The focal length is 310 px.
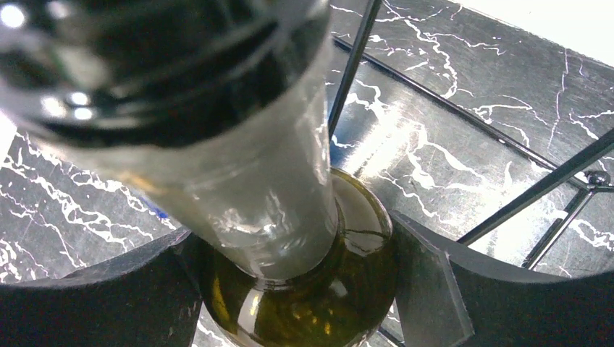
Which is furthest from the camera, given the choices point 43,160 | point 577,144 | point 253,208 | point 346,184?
point 43,160

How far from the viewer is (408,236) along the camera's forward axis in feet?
0.389

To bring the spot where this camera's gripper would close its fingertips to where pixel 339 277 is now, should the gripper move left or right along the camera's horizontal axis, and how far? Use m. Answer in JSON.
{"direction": "right", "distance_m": 0.019}

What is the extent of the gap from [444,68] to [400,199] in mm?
117

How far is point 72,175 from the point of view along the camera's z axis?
0.378 m

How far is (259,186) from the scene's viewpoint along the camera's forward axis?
2.45 inches

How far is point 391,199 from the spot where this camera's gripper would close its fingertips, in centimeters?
15.1

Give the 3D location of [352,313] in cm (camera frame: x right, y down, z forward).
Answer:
(1.5, 4.6, 10.5)

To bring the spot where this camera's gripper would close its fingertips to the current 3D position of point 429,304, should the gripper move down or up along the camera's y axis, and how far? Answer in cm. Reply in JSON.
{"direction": "down", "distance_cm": 2.3}

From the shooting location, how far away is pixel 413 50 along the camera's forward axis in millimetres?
271

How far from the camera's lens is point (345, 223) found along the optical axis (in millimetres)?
112

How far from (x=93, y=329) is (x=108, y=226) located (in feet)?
1.176

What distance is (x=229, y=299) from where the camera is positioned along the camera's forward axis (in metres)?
0.107

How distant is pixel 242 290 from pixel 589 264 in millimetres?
272

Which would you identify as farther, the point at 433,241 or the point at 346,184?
the point at 346,184

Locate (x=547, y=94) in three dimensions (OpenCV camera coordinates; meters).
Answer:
(0.188, -0.065, 0.244)

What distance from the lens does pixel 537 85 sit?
246mm

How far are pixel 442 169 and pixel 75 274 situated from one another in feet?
0.841

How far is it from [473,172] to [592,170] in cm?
8.2

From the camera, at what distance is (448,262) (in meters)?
0.086

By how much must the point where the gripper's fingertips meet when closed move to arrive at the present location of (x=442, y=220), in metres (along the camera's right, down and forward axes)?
(0.122, 0.020, 0.116)

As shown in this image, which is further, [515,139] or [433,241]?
[515,139]

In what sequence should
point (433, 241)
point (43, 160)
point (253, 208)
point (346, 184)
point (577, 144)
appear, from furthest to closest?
point (43, 160) > point (577, 144) > point (346, 184) > point (433, 241) > point (253, 208)

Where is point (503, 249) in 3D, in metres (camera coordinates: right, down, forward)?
(0.159, 0.059, 0.252)

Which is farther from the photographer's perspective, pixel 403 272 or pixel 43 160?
pixel 43 160

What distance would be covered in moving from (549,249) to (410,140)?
13.6 centimetres

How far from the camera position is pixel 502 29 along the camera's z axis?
0.827 feet
